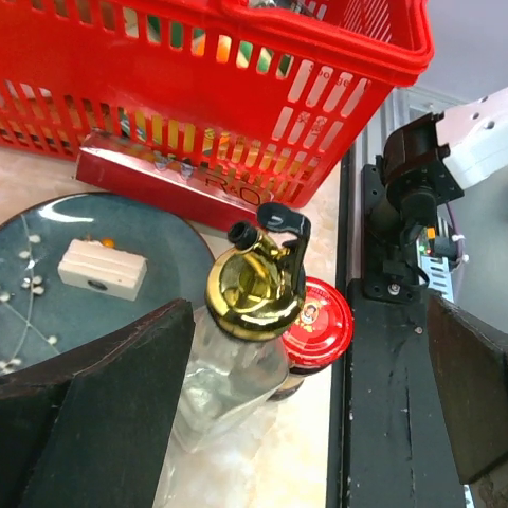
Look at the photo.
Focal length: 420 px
The correct sideways move for the gripper to avoid the gold-capped bottle at pixel column 255, row 291 is to the right.
Left/right direction to push the gold-capped bottle at pixel column 255, row 291 to the blue plate at pixel column 16, row 327: left.
the gold-capped bottle at pixel column 255, row 291 is the destination; in depth from the camera, the blue plate at pixel column 16, row 327 goes closer
